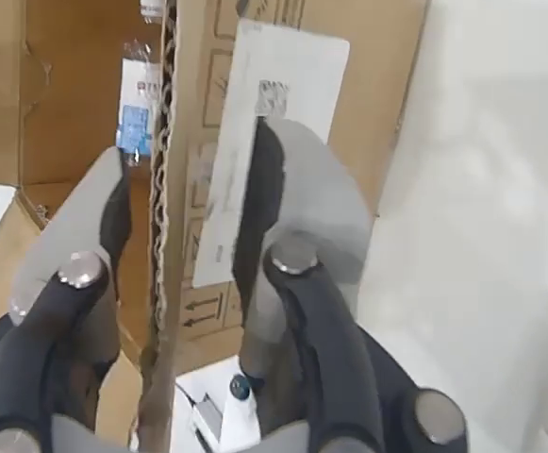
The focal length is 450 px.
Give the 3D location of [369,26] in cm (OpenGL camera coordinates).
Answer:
(4.5, 9.5, -21.8)

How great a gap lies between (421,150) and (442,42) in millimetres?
63

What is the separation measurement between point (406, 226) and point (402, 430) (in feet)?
0.776

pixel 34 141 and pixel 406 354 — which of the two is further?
pixel 34 141

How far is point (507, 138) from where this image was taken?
0.249 metres

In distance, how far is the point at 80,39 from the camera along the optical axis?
39.0 cm

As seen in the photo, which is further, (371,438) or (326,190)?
(326,190)

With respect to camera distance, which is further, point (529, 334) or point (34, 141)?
point (34, 141)

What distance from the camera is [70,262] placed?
0.282 feet

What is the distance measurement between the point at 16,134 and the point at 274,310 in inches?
15.91

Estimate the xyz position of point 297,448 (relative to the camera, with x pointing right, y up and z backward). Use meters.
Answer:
(0.003, -0.031, -0.068)

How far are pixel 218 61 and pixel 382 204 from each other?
0.184m

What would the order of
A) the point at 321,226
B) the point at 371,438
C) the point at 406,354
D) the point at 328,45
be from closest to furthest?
1. the point at 371,438
2. the point at 321,226
3. the point at 328,45
4. the point at 406,354

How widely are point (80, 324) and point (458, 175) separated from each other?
0.788ft

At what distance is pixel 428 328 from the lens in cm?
30.4

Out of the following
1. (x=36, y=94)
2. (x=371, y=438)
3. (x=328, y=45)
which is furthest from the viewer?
(x=36, y=94)

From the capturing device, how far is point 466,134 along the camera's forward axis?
0.867ft

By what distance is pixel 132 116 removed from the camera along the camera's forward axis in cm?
42.1

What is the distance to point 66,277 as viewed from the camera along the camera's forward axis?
83 mm

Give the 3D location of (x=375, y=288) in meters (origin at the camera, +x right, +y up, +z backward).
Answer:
(0.065, -0.042, -0.328)

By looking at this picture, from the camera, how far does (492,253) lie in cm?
26.7

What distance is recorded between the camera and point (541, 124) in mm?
237

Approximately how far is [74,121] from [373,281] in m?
0.312
